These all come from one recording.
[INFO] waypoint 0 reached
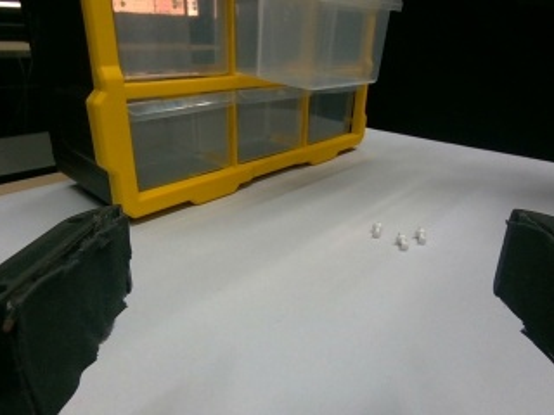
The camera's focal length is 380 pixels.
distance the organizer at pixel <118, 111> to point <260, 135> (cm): 18
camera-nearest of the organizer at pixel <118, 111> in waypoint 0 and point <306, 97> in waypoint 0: organizer at pixel <118, 111> in waypoint 0
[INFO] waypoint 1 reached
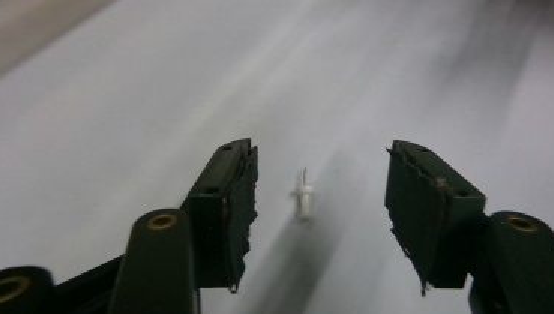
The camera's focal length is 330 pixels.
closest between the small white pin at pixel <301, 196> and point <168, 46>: small white pin at pixel <301, 196>
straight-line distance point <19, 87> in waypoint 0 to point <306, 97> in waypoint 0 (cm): 149
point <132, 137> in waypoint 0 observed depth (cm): 32
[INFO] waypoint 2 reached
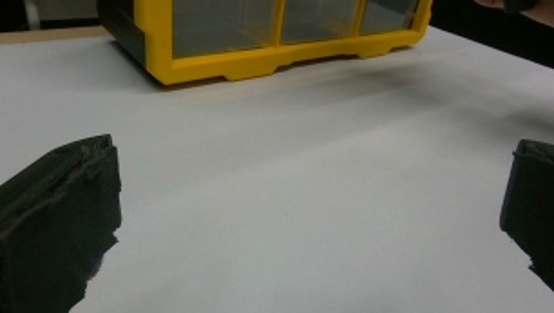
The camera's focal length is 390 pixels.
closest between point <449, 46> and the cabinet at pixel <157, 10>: cabinet at pixel <157, 10>
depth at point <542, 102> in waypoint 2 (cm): 45
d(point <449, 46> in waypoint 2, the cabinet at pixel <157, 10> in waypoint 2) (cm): 45
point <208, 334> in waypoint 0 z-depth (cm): 22
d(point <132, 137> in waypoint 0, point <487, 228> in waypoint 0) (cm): 33
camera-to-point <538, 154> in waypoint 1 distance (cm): 17
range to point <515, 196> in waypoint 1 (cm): 15
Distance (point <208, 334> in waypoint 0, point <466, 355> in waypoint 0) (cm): 15
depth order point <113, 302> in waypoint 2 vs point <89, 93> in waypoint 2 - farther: point <89, 93> in waypoint 2
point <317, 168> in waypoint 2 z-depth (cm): 28
